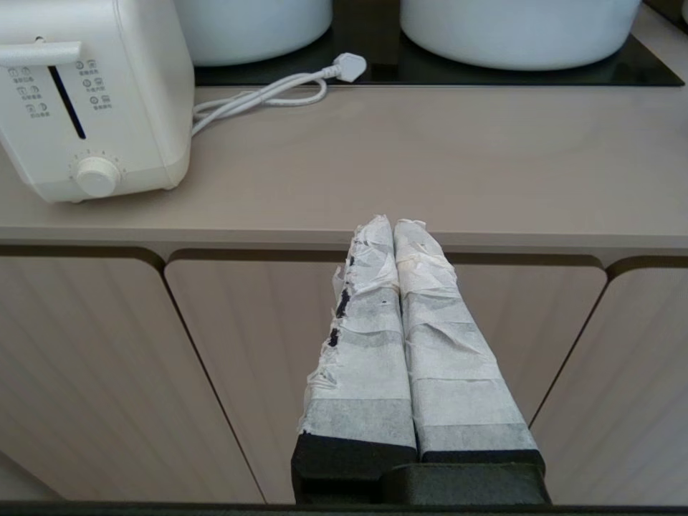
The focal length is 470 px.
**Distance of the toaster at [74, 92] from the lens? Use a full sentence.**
The z-distance from the camera to the toaster at [74, 92] is 13.4 inches.

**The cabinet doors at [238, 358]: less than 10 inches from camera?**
no

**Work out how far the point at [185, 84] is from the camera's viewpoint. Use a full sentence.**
Measured from the camera, the point at [185, 84] is 18.1 inches away.

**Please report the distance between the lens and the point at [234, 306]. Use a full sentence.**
The point at [234, 306] is at a depth of 18.5 inches.

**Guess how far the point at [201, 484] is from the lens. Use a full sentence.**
Relative to the camera, the point at [201, 484] sits at a depth of 33.0 inches.

